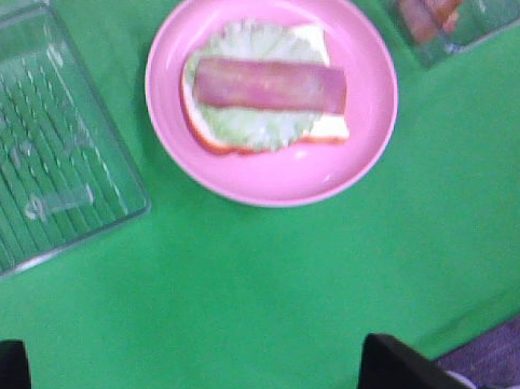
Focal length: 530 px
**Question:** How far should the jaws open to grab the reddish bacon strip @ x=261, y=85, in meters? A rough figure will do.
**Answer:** ~0.04 meters.

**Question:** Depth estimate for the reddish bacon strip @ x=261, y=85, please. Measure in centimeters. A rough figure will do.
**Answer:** ~44 centimeters.

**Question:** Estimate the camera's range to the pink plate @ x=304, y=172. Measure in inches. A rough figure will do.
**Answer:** ~18 inches.

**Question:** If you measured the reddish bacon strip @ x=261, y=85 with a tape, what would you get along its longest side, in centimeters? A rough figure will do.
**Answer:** ~13 centimeters.

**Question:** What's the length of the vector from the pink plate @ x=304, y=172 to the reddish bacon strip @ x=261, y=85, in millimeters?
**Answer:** ~82 millimeters.

